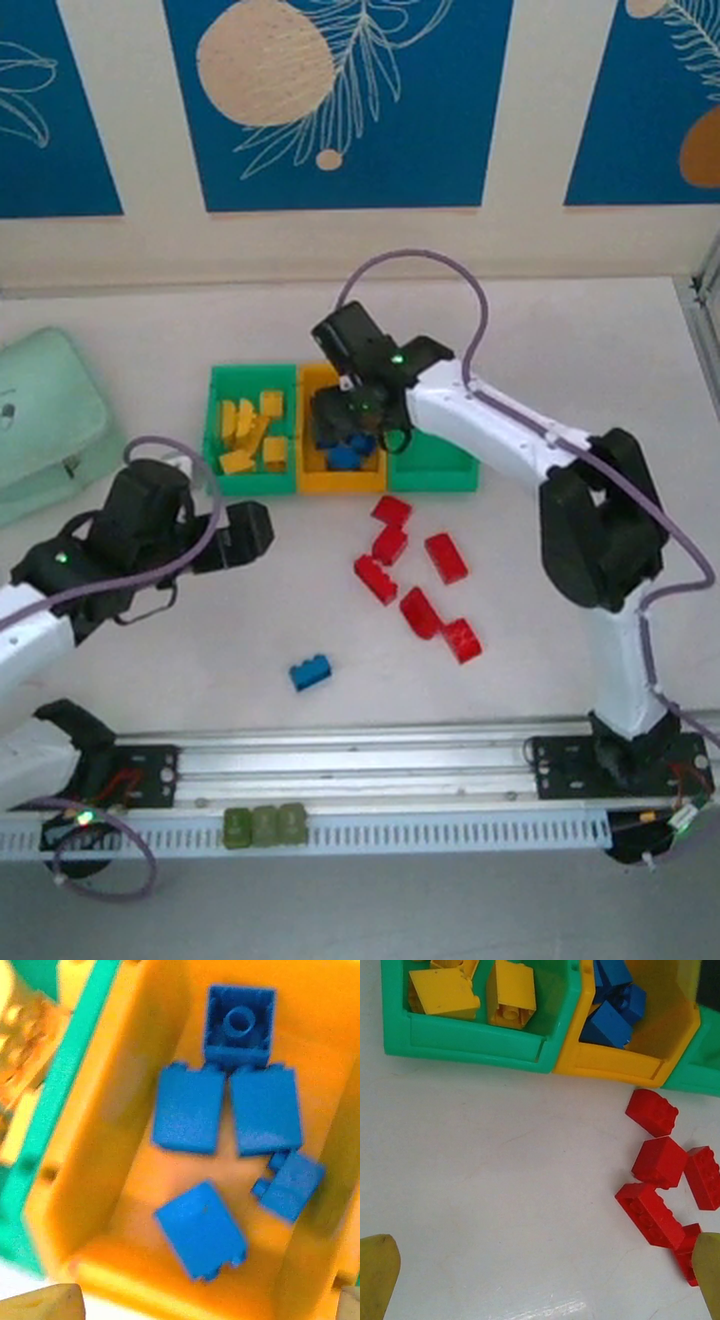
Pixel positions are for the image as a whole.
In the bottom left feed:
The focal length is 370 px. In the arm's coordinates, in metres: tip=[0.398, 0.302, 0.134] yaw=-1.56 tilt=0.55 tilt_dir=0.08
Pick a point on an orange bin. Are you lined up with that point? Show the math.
Orange bin: pixel (142, 1056)
Going straight down, the gripper lands at: (218, 1255)
Error right in the image ≈ -0.034 m
Error up in the image ≈ 0.091 m
Image right, in the arm's axes = (cos(yaw), sin(yaw)) = (cos(-1.56), sin(-1.56)) = (0.011, -1.000)
Image up, in the arm's axes = (-sin(yaw), cos(yaw)) = (1.000, 0.011)
Move = error right × image right + error up × image up = -0.034 × (0.011, -1.000) + 0.091 × (1.000, 0.011) = (0.091, 0.035) m
Target = tip + move = (0.398, 0.302) + (0.091, 0.035) = (0.489, 0.337) m
Distance to move = √(0.091² + 0.035²) = 0.097 m
Lined up (within 0.02 m)? 0.097 ≥ 0.02, so no
